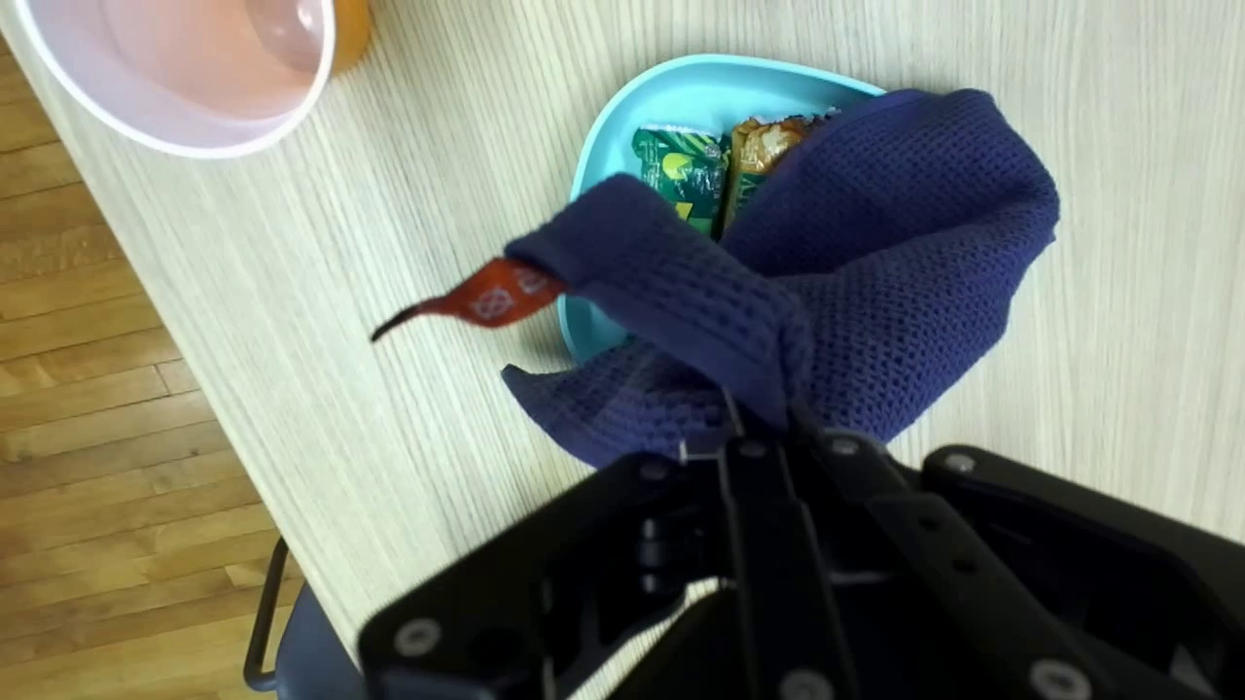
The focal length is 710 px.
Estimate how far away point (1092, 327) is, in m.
0.428
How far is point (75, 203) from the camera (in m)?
1.031
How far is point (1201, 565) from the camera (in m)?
0.093
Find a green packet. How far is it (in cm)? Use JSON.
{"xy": [681, 152], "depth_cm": 34.1}
